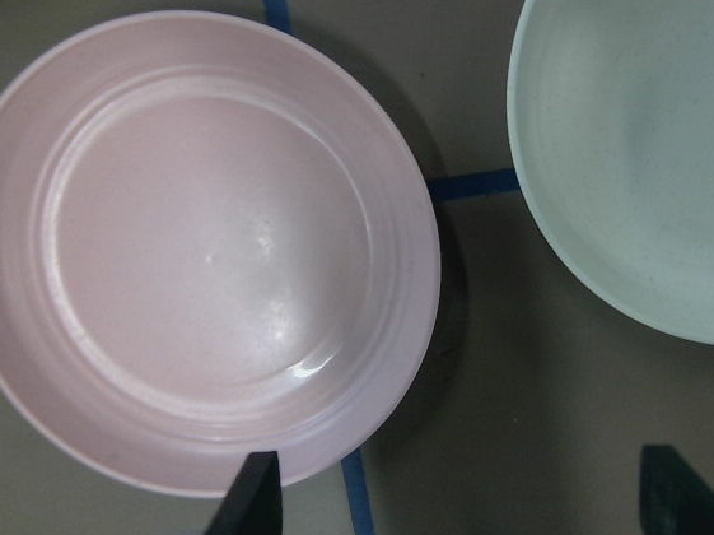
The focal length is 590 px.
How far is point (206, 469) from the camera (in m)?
0.27
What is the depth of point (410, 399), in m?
0.28
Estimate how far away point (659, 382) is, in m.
0.27
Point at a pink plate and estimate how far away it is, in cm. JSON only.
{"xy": [219, 237], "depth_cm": 25.8}
